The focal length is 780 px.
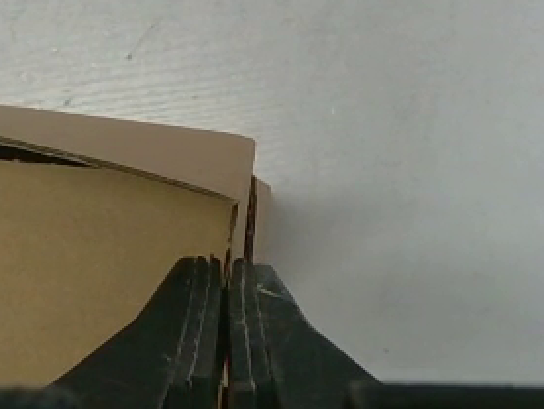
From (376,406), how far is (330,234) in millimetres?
320

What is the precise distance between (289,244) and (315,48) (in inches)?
3.59

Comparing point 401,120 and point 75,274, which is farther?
point 401,120

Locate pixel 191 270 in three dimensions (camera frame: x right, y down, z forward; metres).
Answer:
(-0.014, 0.011, 0.131)

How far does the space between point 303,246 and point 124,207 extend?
189mm

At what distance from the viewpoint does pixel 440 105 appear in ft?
1.171

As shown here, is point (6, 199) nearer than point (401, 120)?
Yes

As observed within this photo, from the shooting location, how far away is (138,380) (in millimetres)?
84

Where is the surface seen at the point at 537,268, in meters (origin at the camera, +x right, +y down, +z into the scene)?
(0.118, 0.028, 0.357)

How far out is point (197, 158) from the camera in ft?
0.591

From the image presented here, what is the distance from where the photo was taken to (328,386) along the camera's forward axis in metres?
0.084

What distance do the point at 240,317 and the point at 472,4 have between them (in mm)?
286

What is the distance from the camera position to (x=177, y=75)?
14.04 inches

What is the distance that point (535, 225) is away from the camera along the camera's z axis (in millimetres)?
357

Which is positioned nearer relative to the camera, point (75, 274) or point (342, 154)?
point (75, 274)

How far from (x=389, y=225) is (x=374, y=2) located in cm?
10.3

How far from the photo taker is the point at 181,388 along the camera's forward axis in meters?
0.083

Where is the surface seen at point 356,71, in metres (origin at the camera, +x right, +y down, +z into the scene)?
(0.039, -0.062, 0.357)

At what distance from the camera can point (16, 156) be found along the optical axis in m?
0.183

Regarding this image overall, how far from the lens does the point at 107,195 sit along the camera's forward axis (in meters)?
0.174

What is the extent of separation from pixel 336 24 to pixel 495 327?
0.507 ft
